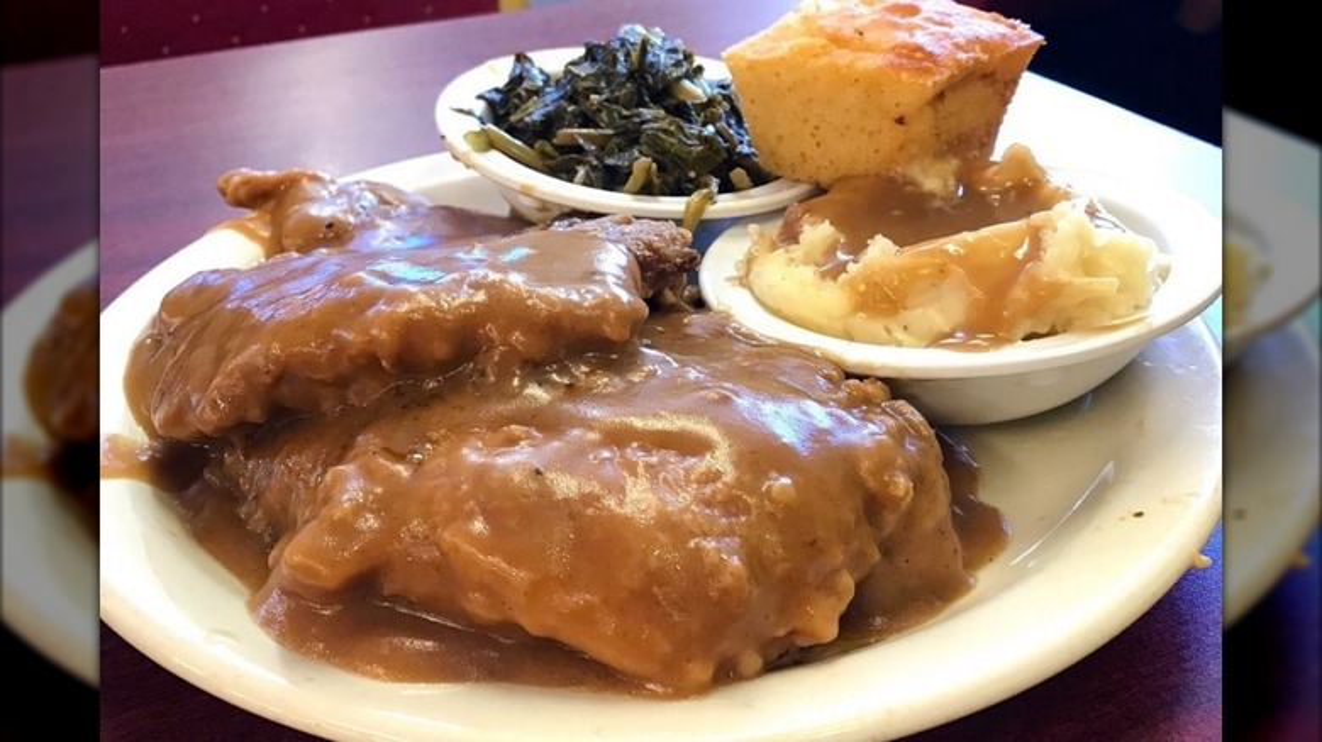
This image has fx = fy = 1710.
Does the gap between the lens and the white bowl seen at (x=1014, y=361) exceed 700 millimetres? Nope
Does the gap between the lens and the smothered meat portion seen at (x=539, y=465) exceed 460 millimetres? Nope
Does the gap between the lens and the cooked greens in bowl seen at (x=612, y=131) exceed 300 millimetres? Yep
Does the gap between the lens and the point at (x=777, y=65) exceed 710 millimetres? Nope
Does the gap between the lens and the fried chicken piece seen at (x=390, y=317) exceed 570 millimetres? Nope
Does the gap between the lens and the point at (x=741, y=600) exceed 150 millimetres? Yep
